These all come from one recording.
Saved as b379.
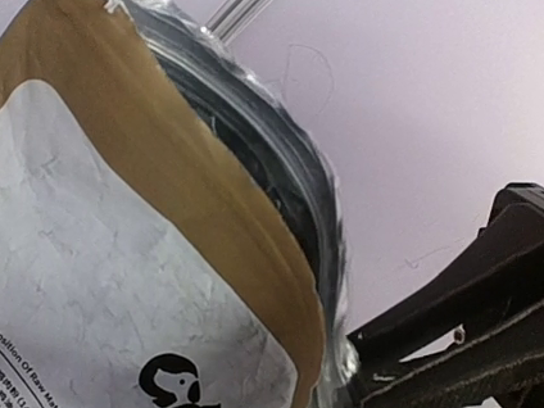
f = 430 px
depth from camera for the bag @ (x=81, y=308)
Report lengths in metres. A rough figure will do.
0.09
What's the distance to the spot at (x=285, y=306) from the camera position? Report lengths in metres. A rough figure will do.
0.09
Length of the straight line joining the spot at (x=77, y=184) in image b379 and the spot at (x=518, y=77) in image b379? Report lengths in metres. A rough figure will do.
0.54
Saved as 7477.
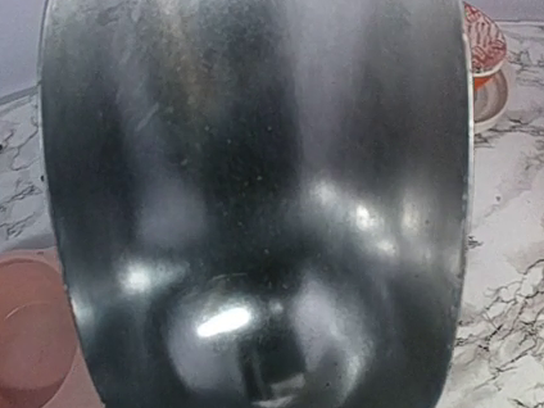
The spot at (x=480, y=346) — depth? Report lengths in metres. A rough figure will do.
0.29
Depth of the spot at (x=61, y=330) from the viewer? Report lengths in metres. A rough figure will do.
0.30
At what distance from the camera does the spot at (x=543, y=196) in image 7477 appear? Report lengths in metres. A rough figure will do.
0.37
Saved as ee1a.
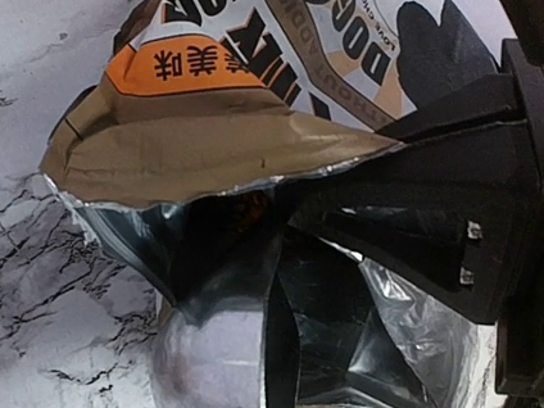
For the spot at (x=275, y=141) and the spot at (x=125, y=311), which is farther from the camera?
spot at (x=125, y=311)
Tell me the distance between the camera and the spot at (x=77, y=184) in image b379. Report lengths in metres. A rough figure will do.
0.08
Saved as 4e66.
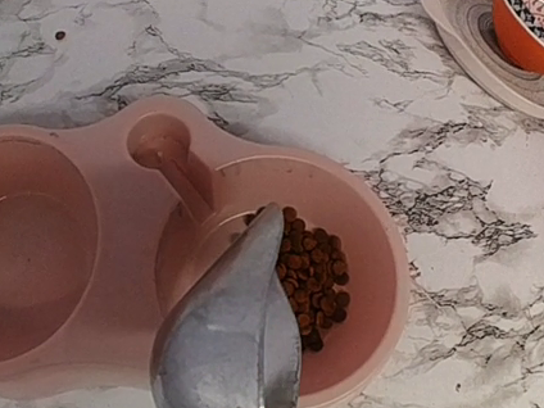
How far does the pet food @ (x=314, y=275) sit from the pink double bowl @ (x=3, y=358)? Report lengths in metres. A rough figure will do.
0.17
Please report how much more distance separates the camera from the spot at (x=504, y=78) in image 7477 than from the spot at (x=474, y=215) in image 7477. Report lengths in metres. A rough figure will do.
0.07
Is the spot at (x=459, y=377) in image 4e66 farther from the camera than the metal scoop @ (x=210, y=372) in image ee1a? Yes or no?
yes
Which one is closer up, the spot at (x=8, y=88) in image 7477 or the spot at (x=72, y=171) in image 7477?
spot at (x=72, y=171) in image 7477
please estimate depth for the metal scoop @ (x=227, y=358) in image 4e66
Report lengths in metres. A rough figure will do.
0.09
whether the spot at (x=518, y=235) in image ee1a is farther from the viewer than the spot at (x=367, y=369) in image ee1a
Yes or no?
no
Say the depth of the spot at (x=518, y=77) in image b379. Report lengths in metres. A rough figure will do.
0.47
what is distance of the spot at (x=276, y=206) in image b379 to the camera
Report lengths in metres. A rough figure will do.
0.08
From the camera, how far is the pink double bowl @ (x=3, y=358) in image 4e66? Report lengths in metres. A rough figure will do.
0.17
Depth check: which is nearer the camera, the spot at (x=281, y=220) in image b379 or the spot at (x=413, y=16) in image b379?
spot at (x=281, y=220) in image b379
